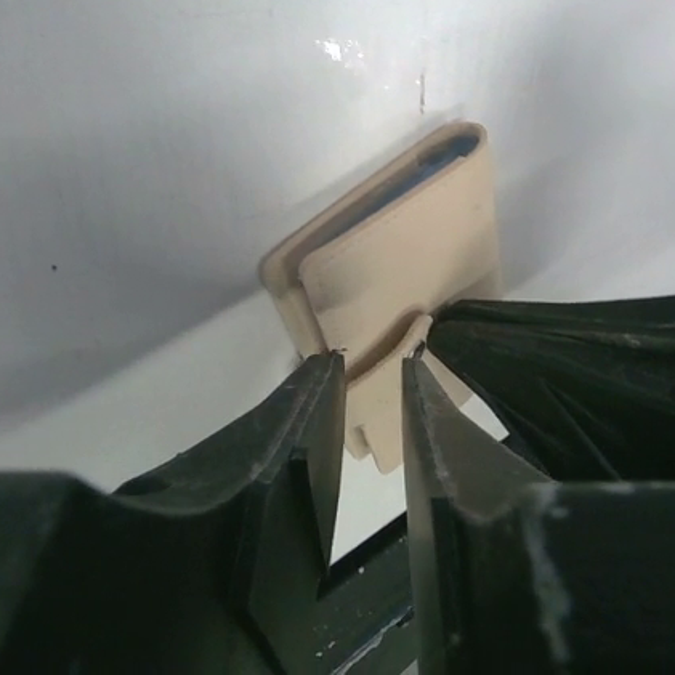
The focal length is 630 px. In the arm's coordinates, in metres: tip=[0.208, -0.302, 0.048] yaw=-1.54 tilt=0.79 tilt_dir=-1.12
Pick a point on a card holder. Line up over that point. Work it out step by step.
Card holder: at (406, 246)
Where the gripper would land: (299, 311)
Gap right in the image ≈ 0.034 m
Gap up in the image ≈ 0.009 m
Image right, in the arm's axes = (cos(yaw), sin(yaw)) = (cos(-1.54), sin(-1.54)) = (0.031, -1.000)
Image up, in the arm's axes = (-sin(yaw), cos(yaw)) = (1.000, 0.031)
Move = gap right · image right + gap up · image up = 0.034 · (0.031, -1.000) + 0.009 · (1.000, 0.031) = (0.010, -0.034) m
Goal = tip + move = (0.208, -0.302) + (0.010, -0.034) = (0.218, -0.336) m
Distance to move = √(0.010² + (-0.034)²) = 0.035 m
Already lined up (within 0.02 m)? 0.035 ≥ 0.02, so no
